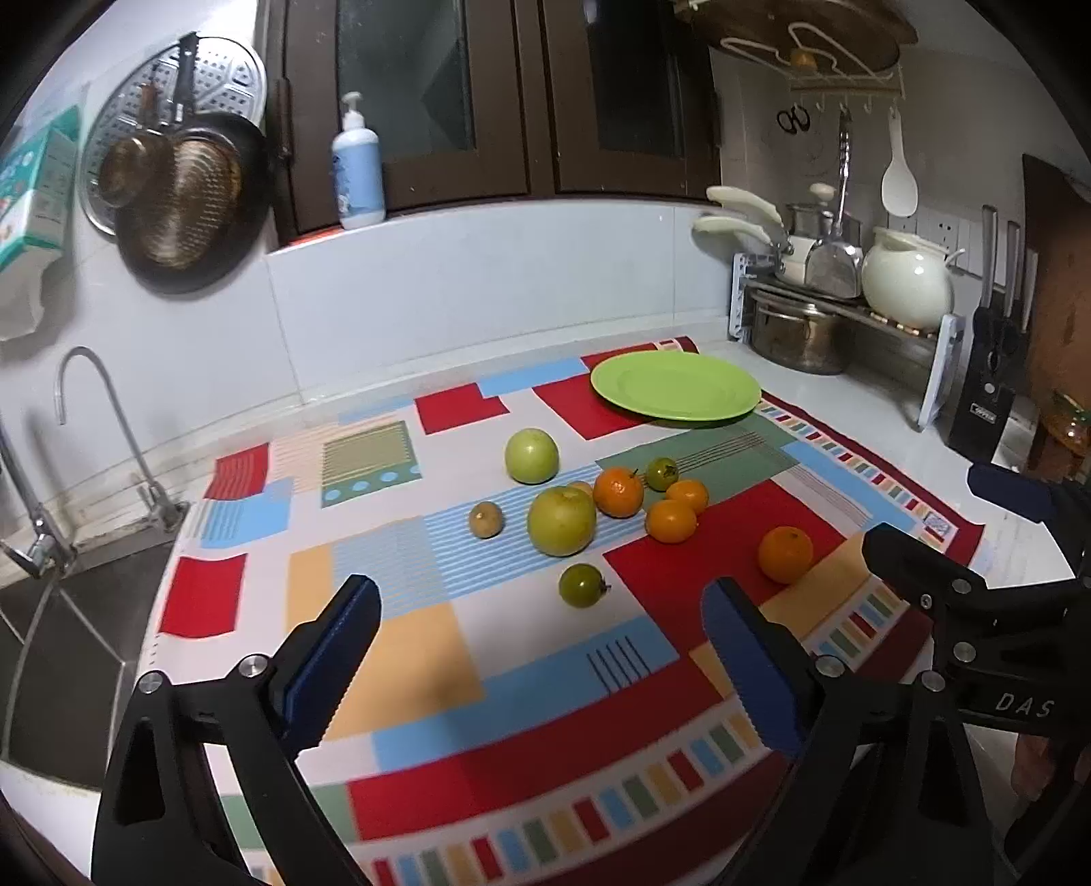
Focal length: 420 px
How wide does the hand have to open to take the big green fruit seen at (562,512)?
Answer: 0.047 m
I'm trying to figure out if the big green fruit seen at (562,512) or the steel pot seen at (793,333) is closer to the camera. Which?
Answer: the big green fruit
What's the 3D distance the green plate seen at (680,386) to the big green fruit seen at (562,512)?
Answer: 0.332 m
